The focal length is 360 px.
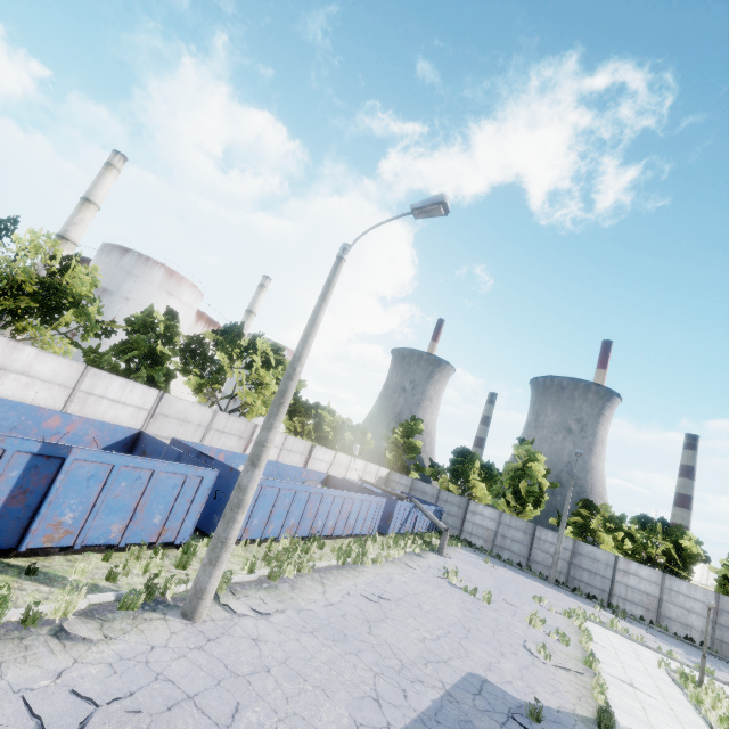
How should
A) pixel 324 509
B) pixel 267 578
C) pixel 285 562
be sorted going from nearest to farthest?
pixel 267 578, pixel 285 562, pixel 324 509

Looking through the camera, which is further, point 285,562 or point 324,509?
point 324,509

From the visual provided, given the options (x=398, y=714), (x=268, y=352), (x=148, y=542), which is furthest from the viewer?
(x=268, y=352)

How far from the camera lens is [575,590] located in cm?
2828

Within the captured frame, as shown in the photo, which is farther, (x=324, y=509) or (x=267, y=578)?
(x=324, y=509)

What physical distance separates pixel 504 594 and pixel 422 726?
15.0 meters

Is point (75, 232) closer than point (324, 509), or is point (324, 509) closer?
point (324, 509)

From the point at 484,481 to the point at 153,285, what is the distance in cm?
4429

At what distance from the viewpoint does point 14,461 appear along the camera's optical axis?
6766mm

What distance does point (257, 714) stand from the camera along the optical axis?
5.56 m

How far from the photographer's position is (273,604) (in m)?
9.04

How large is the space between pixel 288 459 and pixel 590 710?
1851 cm

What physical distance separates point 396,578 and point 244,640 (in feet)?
30.5

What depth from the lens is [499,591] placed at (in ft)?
63.4

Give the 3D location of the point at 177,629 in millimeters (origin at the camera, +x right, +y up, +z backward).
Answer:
(-3514, -4967, -6836)

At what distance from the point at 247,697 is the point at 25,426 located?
9.48 meters

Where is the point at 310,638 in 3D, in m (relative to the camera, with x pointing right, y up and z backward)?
(-1.22, -6.15, -8.19)

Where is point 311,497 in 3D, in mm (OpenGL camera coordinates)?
(-2185, -5475, -15039)

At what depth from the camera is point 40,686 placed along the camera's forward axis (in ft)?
15.5

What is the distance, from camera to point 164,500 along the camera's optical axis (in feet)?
31.1

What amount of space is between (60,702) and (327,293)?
316 inches

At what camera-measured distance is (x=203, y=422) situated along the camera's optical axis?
1805cm

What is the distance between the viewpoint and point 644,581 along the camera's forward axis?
27.1m
